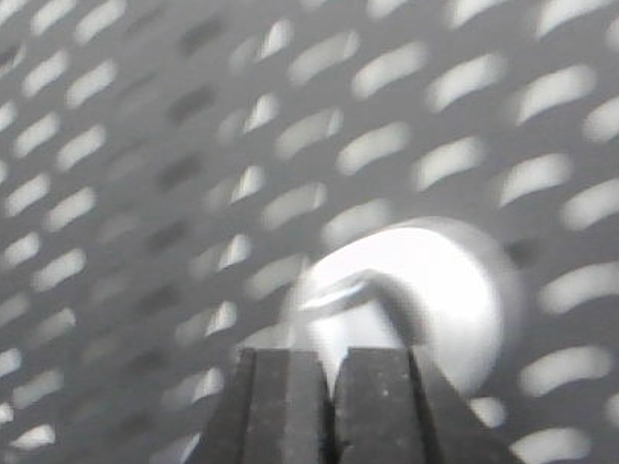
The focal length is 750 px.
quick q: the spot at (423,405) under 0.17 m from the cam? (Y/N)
Y
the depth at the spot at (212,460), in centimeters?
8.5 cm
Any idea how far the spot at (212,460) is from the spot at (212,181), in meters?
0.097 m
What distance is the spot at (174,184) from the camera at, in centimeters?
17.9 cm
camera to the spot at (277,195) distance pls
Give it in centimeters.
16.7 cm
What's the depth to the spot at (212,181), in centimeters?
17.4 cm
